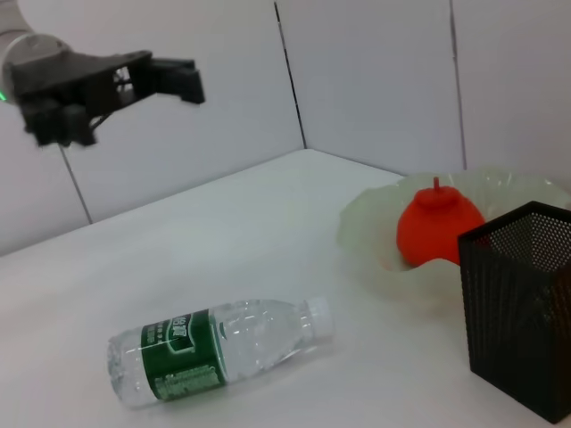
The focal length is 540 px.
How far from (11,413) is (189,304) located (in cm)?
18.5

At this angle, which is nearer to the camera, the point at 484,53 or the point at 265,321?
the point at 265,321

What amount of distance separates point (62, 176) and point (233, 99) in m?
0.305

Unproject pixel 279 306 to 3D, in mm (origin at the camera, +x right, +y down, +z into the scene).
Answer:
(-9, 73, 433)

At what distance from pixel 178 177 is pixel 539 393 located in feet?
2.329

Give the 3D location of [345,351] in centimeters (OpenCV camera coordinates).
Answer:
(4.5, 11.2, 44.4)

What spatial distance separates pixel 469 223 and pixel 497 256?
186 millimetres

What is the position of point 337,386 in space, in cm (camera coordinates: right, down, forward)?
(3.5, 12.9, 40.9)

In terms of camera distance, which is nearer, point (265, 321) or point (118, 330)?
point (265, 321)

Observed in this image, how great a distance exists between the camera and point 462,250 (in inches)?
13.84

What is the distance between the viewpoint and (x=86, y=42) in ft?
2.667

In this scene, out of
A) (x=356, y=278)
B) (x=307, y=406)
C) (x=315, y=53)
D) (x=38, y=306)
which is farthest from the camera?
(x=315, y=53)

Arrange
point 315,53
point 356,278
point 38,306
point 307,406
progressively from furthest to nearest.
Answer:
point 315,53, point 38,306, point 356,278, point 307,406

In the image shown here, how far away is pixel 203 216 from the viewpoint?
80.0cm

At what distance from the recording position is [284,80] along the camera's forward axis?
3.165 feet

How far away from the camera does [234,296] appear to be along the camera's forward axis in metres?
0.566

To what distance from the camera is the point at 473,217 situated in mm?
510

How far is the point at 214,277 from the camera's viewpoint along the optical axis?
2.013 ft

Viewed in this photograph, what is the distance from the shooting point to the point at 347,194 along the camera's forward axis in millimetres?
762

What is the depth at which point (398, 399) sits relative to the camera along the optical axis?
0.383 meters

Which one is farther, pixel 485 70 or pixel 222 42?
pixel 222 42

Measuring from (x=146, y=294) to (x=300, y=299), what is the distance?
0.618 ft

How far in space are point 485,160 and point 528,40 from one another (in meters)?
0.151
